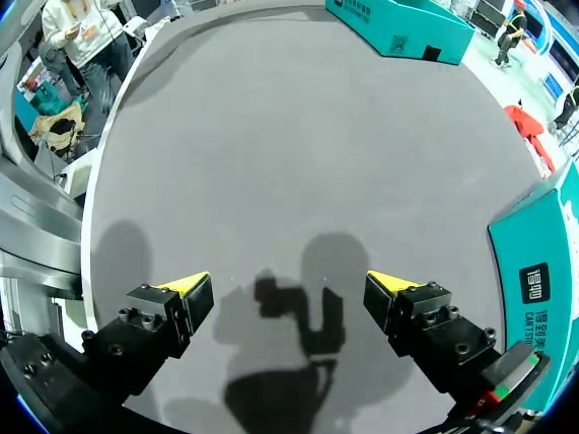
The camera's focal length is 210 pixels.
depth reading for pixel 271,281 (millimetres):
220
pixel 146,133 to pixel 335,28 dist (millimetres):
511
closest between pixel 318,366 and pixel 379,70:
pixel 318,366
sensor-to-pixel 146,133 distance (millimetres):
298
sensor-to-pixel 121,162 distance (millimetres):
283
